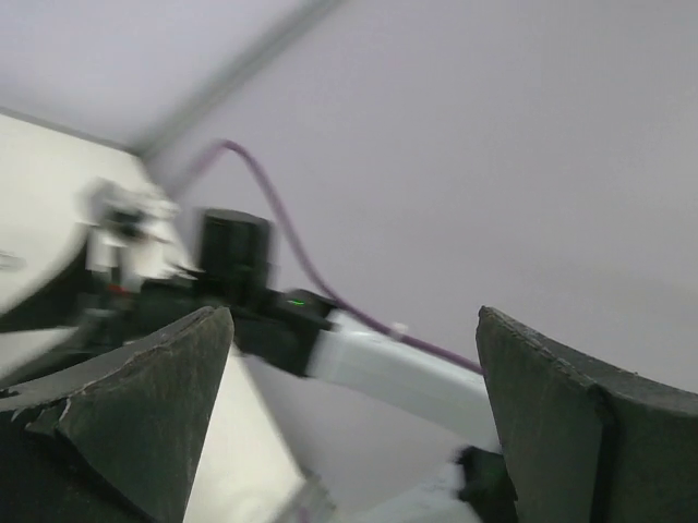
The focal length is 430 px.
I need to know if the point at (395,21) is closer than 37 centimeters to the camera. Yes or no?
No.
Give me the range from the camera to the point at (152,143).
Looks like 86.8 centimeters.
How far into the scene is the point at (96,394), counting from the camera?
Approximately 7.5 centimeters.
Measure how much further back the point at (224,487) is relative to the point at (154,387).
49.2 centimeters behind.
